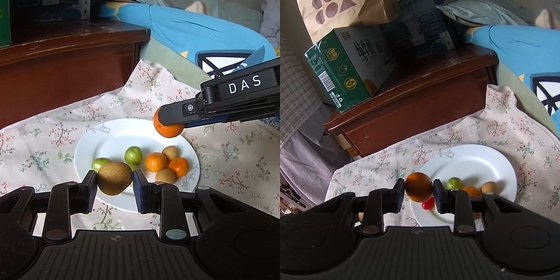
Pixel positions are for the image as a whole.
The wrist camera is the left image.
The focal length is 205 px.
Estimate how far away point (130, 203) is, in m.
0.263
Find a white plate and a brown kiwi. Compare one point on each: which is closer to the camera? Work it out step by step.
White plate: at (116, 136), depth ≈ 38.0 cm
Brown kiwi: at (114, 177), depth ≈ 14.3 cm
Compare the depths: 14.3 < 38.0
Closer to the camera: brown kiwi
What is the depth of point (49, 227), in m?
0.064
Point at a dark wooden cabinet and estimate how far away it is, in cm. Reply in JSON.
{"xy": [34, 78], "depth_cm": 36.0}
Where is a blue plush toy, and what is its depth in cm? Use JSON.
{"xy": [198, 31], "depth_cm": 34.4}
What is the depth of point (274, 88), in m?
0.082
